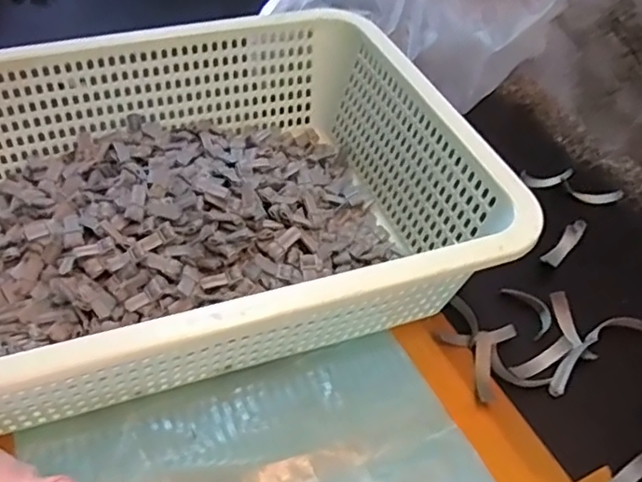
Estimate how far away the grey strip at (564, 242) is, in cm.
45.2
